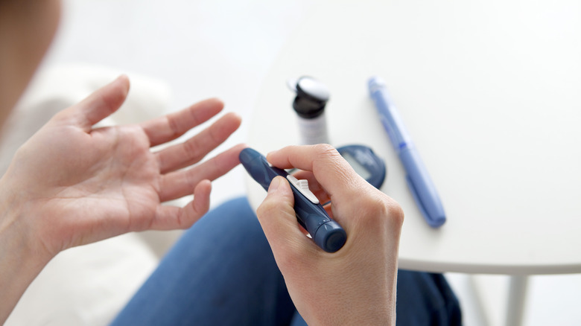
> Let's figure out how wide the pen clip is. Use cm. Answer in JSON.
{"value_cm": 0.5}
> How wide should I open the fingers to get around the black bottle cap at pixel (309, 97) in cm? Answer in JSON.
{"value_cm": 3.0}
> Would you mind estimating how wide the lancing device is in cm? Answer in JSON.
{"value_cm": 1.8}
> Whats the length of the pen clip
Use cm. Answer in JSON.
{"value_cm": 4.8}
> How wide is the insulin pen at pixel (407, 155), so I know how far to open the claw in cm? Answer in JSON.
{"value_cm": 1.5}
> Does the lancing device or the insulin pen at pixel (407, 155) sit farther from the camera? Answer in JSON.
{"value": "insulin pen"}
